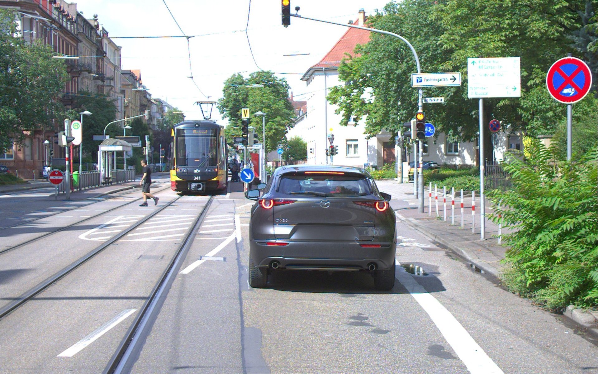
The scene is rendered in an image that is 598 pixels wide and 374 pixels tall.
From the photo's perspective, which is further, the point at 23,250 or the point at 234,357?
the point at 23,250

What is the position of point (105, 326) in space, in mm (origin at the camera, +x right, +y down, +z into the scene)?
(-1772, 1317, 9883)

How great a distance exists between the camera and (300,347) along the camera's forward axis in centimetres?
908

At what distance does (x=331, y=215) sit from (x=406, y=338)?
3.16 meters

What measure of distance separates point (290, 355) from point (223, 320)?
1825mm

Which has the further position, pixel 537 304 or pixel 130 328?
pixel 537 304

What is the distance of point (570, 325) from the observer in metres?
10.8

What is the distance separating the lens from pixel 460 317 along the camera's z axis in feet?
36.5

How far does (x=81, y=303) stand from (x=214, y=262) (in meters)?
4.96

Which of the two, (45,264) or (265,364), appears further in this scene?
(45,264)

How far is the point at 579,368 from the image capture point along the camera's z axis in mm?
8450

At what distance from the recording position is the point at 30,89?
74666 millimetres

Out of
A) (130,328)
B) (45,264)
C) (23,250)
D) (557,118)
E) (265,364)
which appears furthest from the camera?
(557,118)

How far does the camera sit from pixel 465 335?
9855mm

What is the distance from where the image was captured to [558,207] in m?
12.4

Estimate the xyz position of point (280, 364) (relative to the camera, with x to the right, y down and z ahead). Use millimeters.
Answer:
(-129, 1379, 8177)

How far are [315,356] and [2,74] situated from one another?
6492 cm

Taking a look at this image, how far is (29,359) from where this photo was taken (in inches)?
323

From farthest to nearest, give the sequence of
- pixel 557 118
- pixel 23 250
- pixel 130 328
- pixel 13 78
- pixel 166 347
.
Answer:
pixel 13 78, pixel 557 118, pixel 23 250, pixel 130 328, pixel 166 347

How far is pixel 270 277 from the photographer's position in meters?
12.8

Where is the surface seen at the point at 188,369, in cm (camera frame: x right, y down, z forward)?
(-81, 138, 798)

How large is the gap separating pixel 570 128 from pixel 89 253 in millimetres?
13135

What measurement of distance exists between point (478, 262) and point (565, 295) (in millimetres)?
6258
